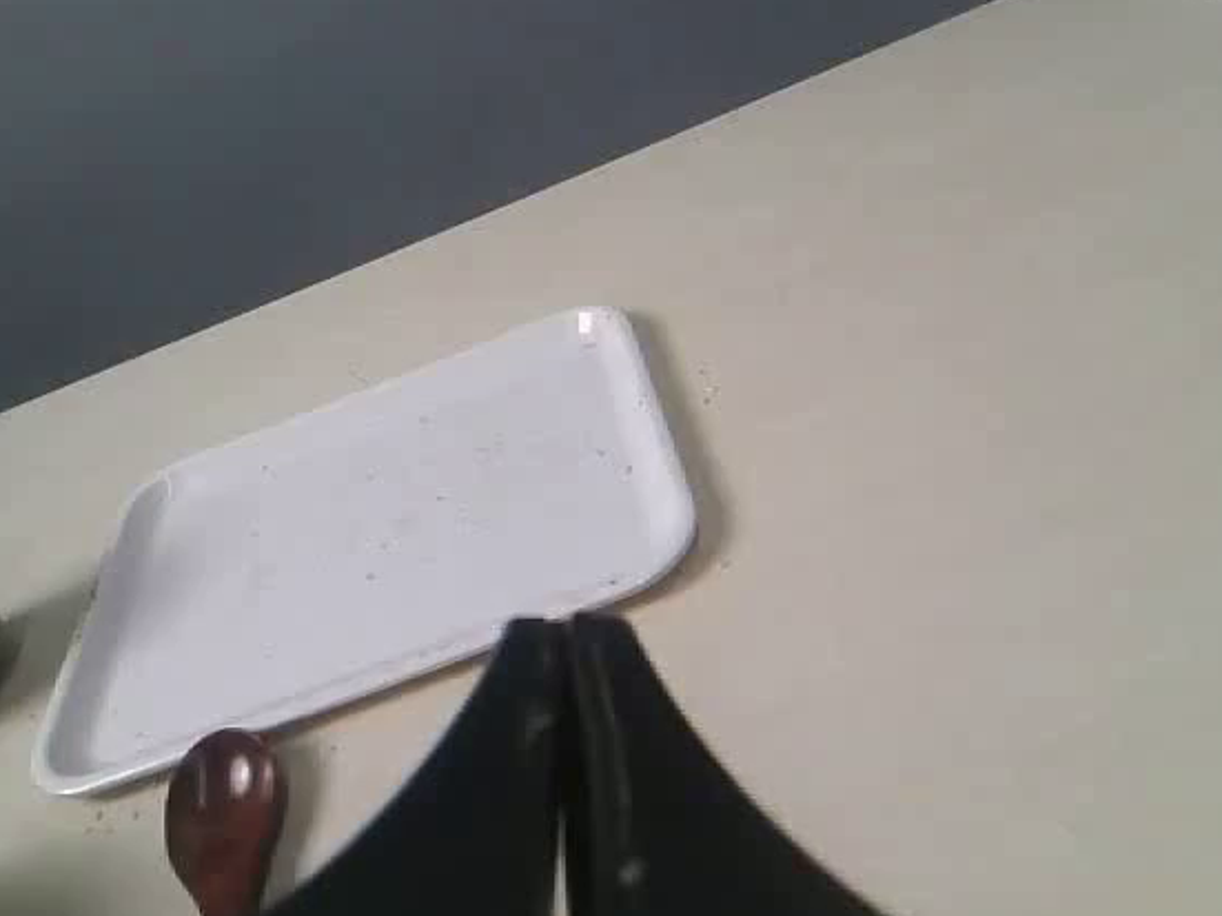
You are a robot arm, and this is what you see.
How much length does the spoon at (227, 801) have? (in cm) 5.7 centimetres
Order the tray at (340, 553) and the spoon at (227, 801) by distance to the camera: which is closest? the spoon
